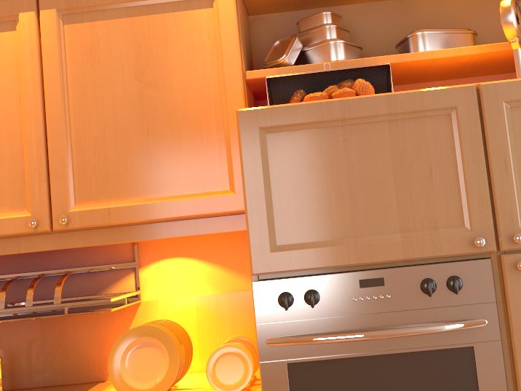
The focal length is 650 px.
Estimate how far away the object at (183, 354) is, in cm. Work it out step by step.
Endpoints: (150, 321), (180, 380)
Real size ≈ 18.9 cm
Apparent size = √((180 − 150)² + (380 − 321)²) = 66 px
Distance = focal length × real size / apparent size = 650 × 18.9 / 66 = 186.1 cm
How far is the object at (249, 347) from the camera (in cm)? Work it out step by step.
Endpoints: (226, 339), (258, 368)
Real size ≈ 12.6 cm
Apparent size = √((258 − 226)² + (368 − 339)²) = 43 px
Distance = focal length × real size / apparent size = 650 × 12.6 / 43 = 190.5 cm
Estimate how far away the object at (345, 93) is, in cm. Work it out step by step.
Endpoints: (331, 95), (355, 93)
Real size ≈ 6.5 cm
Apparent size = √((355 − 331)² + (95 − 93)²) = 24 px
Distance = focal length × real size / apparent size = 650 × 6.5 / 24 = 176.0 cm
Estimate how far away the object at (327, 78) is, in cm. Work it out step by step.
Endpoints: (267, 91), (391, 78)
Real size ≈ 35.2 cm
Apparent size = √((391 − 267)² + (91 − 78)²) = 125 px
Distance = focal length × real size / apparent size = 650 × 35.2 / 125 = 183.0 cm
